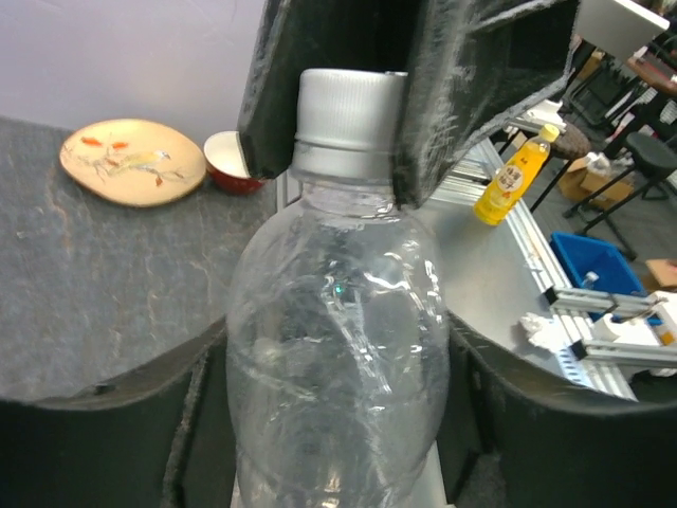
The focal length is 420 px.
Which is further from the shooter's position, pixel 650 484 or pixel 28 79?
pixel 28 79

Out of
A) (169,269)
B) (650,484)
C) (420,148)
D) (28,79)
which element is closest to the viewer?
(650,484)

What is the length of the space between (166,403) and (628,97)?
15.019ft

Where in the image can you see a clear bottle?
(339, 338)

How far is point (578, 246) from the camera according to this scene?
5.456 ft

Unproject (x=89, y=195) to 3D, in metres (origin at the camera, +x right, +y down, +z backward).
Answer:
(-0.370, -0.087, -0.593)

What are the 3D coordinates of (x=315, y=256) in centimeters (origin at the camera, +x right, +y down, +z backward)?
(-0.6, 0.0, -9.0)

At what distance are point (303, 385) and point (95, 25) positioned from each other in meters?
0.725

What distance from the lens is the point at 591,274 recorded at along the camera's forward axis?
5.540ft

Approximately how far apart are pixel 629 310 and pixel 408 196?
0.935 m

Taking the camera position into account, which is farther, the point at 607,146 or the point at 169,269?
the point at 607,146

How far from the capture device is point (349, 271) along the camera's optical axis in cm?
8.8

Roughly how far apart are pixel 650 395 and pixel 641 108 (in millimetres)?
3370

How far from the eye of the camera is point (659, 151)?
239.3 centimetres

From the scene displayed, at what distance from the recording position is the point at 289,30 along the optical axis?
0.086 m

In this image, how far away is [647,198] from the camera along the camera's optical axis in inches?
137.42

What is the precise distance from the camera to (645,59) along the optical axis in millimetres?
2931

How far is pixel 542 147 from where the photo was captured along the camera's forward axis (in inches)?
29.94
